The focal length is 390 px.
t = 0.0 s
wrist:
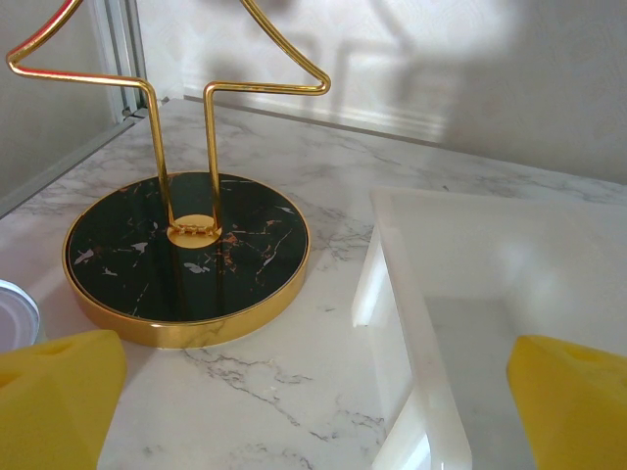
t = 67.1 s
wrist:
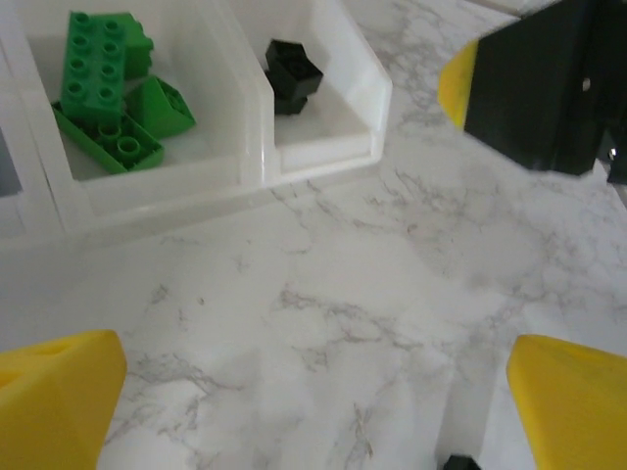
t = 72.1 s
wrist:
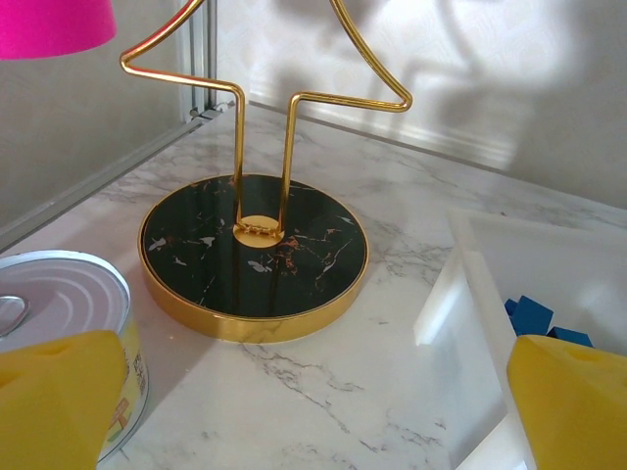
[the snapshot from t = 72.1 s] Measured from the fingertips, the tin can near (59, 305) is 114 millimeters away.
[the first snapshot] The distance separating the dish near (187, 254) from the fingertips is 164 millimeters.
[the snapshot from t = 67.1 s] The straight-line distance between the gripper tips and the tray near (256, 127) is 181 millimeters.
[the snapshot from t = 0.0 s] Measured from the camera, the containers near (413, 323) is 144 millimeters away.
